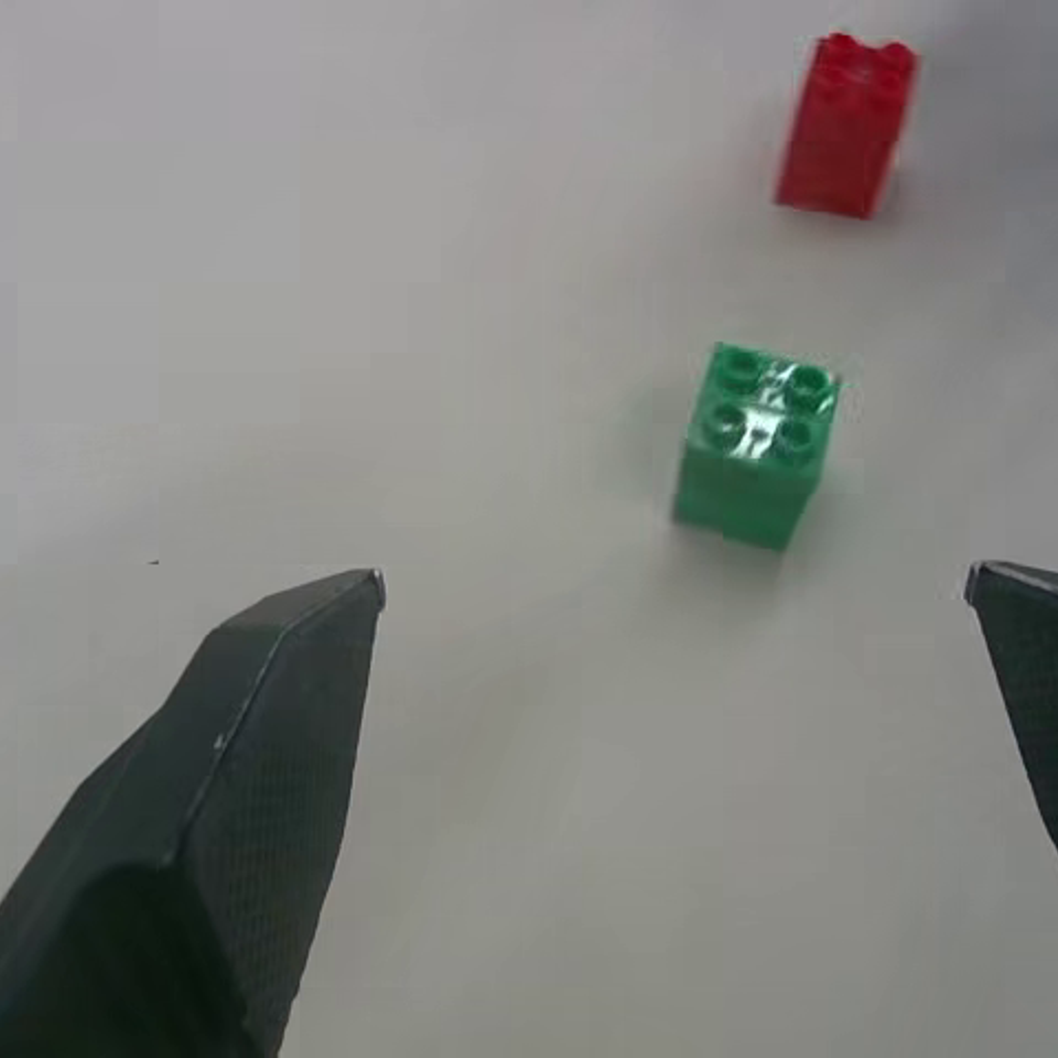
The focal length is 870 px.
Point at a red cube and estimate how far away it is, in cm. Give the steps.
Location: (845, 122)
Edge pixels: (825, 213), (868, 42)
Size in pixels = √((868 - 825)² + (213 - 42)²) = 176 px
Real size ≈ 5.0 cm
Distance from the camera = focal length × real size / size in pixels = 870 × 5.0 / 176 = 24.7 cm
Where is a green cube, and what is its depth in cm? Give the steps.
Location: (757, 446)
Edge pixels: (731, 538), (780, 355)
Size in pixels = √((780 - 731)² + (538 - 355)²) = 189 px
Real size ≈ 4.6 cm
Distance from the camera = focal length × real size / size in pixels = 870 × 4.6 / 189 = 21.2 cm
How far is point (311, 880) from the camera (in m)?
0.08
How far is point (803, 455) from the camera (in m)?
0.19
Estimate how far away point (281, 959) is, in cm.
6.8
